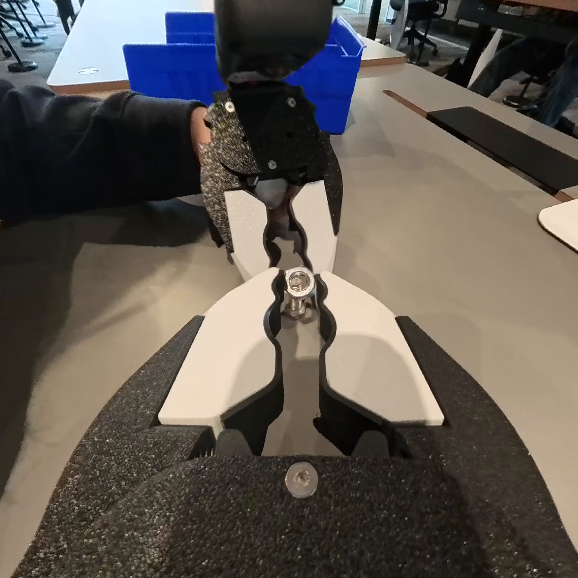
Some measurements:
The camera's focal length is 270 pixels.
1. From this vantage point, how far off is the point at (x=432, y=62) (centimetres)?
roughly 322.1 cm
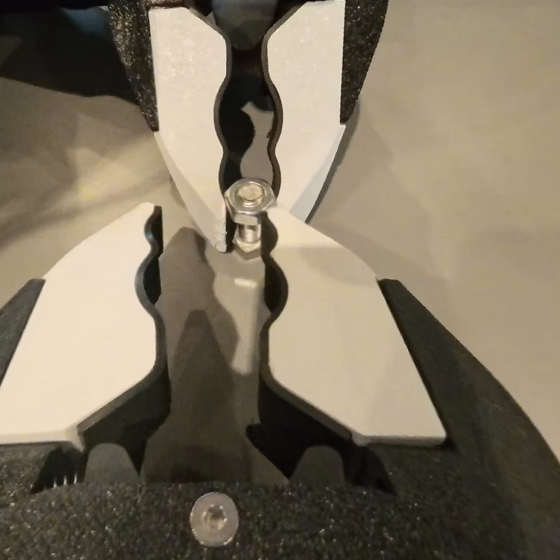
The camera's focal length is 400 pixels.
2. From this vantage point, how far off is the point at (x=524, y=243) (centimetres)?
roughly 18.9 cm
